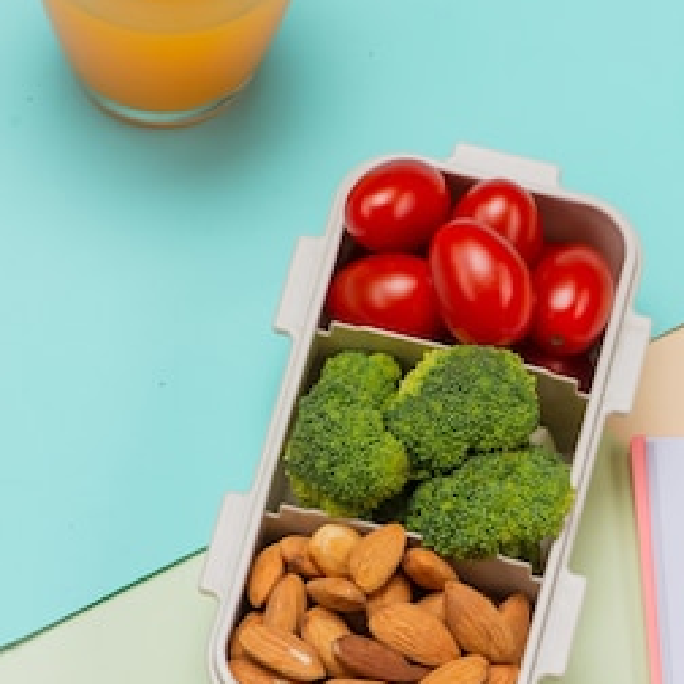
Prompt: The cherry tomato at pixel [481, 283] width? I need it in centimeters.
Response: 2.5

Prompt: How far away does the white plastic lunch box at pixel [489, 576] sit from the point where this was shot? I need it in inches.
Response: 34.1

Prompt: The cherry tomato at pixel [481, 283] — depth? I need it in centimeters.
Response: 86.2

